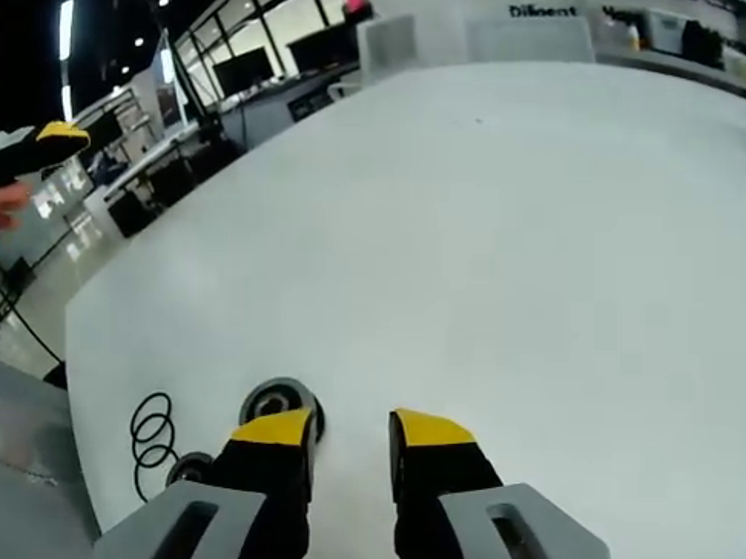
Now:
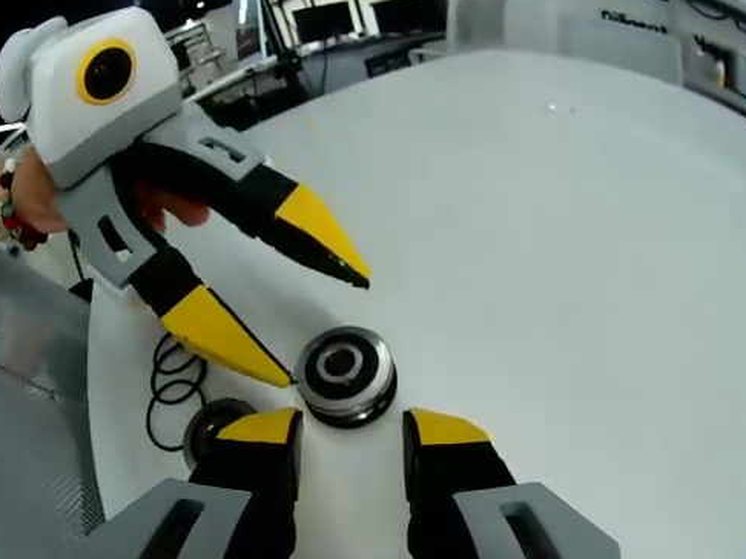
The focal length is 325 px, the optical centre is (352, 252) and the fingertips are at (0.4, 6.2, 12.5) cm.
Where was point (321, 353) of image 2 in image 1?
[257, 404]
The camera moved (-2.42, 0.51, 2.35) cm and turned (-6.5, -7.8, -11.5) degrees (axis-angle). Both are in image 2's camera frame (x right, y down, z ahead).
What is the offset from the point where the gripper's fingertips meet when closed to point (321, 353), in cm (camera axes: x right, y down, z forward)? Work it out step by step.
In image 1: (257, 404)
Lens distortion: too large to triangulate
Depth ~ 13.3 cm
Right of the camera ~ -1.3 cm
Down from the camera ~ 4.3 cm
From the fingertips = (right, down, depth) - fingertips = (-1.3, 4.3, 13.3) - (0.4, 6.2, 12.5) = (-1.7, -1.9, 0.8) cm
Is that point where the fingertips would close? no
